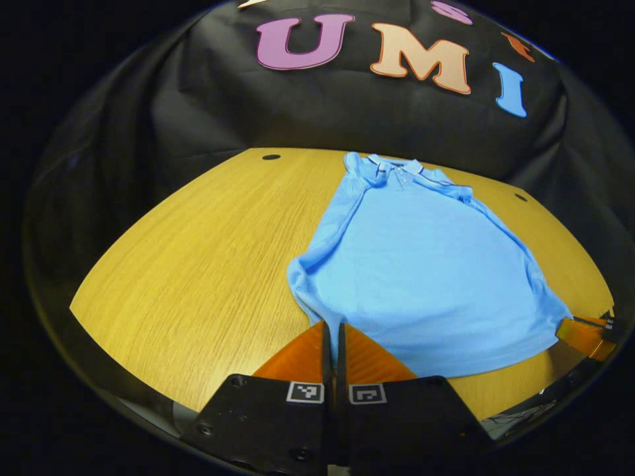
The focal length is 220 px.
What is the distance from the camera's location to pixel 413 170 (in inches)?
18.91

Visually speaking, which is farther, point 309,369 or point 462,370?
point 462,370

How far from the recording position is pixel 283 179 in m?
0.413

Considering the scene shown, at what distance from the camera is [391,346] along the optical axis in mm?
143

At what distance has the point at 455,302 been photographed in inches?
6.83

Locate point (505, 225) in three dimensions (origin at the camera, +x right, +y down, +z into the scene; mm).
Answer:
(347, -29, 279)

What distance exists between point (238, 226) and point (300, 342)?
0.686 feet

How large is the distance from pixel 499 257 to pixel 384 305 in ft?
0.691

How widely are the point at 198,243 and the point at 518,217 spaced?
0.644m

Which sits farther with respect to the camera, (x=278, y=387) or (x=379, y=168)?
(x=379, y=168)

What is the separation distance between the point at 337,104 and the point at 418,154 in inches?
12.51

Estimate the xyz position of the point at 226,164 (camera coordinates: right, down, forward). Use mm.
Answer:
(-247, -220, 499)

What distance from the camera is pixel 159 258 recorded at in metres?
0.218

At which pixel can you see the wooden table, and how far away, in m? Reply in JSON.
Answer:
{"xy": [206, 265], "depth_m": 0.216}

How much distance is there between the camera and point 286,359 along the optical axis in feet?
0.313

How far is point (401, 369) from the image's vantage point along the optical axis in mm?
81

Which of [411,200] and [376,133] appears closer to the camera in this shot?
[411,200]

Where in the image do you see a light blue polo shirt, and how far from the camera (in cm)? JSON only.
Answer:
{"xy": [417, 265], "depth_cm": 21.9}

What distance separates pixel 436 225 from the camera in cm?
28.6
